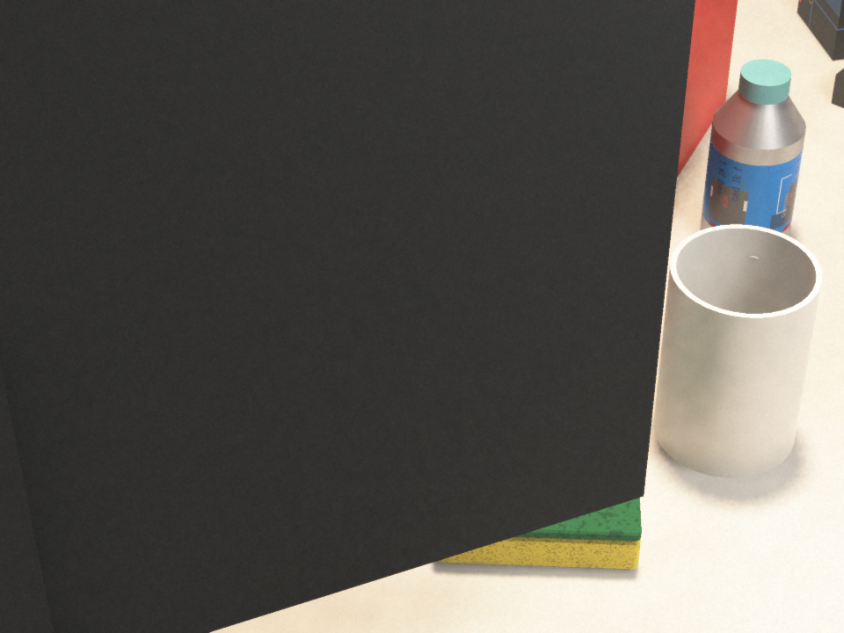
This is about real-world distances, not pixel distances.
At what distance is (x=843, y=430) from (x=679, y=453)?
0.10 metres

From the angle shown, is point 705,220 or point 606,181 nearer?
point 606,181

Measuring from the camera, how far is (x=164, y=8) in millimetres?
606

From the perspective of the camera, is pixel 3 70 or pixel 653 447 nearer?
pixel 3 70

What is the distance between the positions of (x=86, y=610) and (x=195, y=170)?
0.21m

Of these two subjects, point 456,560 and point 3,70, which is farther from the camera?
point 456,560

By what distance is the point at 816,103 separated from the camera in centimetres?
127.4

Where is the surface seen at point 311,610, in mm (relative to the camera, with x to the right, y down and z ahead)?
(-55, 147, 919)

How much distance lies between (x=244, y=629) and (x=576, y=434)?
0.686 feet

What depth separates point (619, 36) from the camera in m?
0.69

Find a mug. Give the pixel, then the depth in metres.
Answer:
(735, 356), 0.936 metres

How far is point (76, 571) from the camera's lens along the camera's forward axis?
2.444 ft

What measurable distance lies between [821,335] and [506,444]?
34.6 centimetres

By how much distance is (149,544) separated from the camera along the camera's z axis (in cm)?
75.2

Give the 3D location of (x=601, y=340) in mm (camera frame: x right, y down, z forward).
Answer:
(77, 10, 786)

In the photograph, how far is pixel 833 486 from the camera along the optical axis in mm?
985

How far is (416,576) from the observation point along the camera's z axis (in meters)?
0.94

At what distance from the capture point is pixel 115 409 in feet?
2.30
